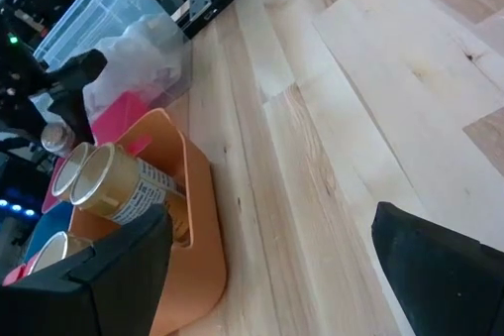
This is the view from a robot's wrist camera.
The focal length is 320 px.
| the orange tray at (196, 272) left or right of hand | Left |
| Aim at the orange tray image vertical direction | Down |
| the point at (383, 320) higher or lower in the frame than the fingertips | Lower |
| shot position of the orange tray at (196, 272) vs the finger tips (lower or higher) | Lower |
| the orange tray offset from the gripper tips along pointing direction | 10 centimetres |
